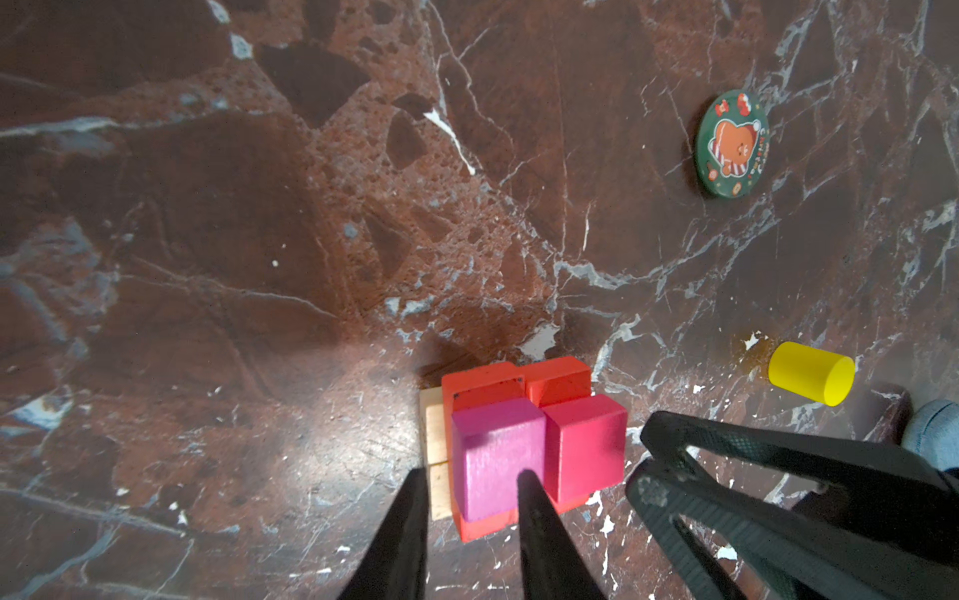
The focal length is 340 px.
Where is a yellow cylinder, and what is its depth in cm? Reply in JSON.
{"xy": [812, 373], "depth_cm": 20.7}
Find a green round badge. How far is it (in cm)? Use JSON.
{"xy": [732, 143], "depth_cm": 17.0}
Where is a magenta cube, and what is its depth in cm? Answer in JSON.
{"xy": [498, 456], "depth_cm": 11.0}
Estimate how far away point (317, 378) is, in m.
0.13
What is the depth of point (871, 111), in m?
0.22
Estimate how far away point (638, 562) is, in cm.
21.7
